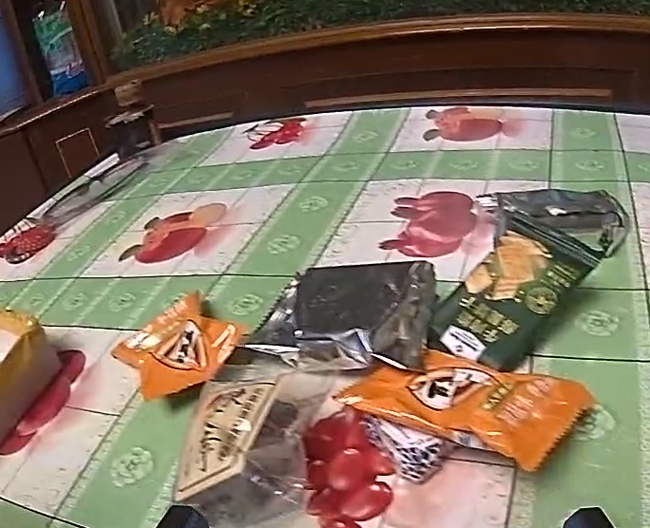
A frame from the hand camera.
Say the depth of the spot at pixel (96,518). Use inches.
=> about 9 inches
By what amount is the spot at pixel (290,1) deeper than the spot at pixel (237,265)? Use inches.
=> about 34 inches
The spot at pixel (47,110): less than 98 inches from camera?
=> yes
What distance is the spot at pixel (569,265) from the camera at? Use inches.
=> about 10 inches
